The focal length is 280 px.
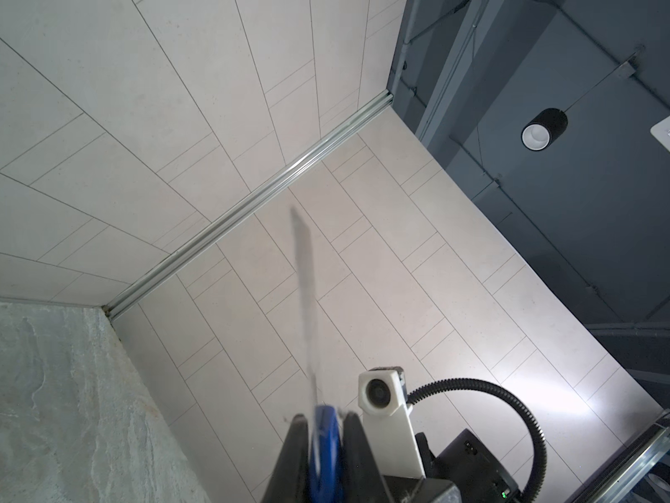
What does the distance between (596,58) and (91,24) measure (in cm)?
241.0

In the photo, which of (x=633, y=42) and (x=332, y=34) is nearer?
(x=332, y=34)

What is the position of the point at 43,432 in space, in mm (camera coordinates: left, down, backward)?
(429, 248, -380)

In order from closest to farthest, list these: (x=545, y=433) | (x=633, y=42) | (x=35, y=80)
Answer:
(x=35, y=80)
(x=545, y=433)
(x=633, y=42)

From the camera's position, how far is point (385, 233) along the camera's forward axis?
0.768 metres

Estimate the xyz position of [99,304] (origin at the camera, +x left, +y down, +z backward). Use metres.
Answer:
(0.599, 0.127, -0.682)

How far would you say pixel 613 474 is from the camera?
599 millimetres

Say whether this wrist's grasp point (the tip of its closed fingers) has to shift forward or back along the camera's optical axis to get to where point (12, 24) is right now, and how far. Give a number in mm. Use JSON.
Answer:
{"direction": "forward", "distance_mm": 188}

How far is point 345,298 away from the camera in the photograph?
737mm

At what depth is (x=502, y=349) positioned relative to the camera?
69.5 centimetres

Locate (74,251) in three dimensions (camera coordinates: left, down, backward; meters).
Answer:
(0.504, 0.000, -0.524)

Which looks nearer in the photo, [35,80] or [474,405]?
[35,80]

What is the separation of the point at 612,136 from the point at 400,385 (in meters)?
2.409

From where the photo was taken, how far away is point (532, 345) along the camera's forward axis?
695 mm

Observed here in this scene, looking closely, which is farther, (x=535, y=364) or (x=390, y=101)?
(x=390, y=101)

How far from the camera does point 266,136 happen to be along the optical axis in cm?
64.2

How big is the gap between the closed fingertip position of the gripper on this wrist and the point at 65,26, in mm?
455

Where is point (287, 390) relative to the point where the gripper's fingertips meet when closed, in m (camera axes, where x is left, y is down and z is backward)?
(0.118, 0.274, -0.595)

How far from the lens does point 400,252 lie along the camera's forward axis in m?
0.756

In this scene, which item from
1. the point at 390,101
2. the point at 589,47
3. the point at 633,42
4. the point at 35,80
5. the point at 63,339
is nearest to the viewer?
the point at 35,80

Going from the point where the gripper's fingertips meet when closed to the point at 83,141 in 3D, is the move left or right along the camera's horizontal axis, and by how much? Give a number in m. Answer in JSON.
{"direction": "left", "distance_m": 0.358}

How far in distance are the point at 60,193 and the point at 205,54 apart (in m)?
0.303

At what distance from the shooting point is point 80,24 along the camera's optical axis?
310mm

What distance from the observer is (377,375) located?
0.239m

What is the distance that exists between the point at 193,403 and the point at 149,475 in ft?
0.639

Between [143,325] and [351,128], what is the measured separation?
0.754 metres

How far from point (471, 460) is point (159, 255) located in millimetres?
751
